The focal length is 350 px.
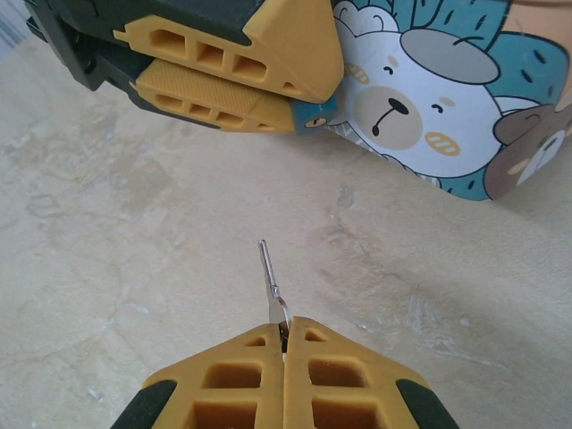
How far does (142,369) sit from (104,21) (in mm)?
161

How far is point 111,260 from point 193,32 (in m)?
0.179

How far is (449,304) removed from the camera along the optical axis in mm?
151

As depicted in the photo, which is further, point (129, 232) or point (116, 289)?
point (129, 232)

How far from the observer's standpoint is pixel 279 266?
0.186 meters

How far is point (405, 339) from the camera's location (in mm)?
150

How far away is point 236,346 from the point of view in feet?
0.254

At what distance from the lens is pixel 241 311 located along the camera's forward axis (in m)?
0.180

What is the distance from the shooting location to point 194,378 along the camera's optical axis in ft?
0.213

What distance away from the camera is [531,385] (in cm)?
12.8

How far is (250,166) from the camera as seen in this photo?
229mm

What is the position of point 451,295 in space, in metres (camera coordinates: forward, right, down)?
(0.152, 0.073, 0.036)

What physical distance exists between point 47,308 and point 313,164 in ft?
0.630

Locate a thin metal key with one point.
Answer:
(273,284)

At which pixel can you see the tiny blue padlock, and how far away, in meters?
(322, 113), 0.126 meters

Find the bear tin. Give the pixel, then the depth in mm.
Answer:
[447,107], 107 mm

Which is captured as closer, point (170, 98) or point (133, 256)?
point (170, 98)

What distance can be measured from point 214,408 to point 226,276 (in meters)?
0.135

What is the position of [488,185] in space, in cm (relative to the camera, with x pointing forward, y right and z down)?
(11.6, 6.8, -0.9)
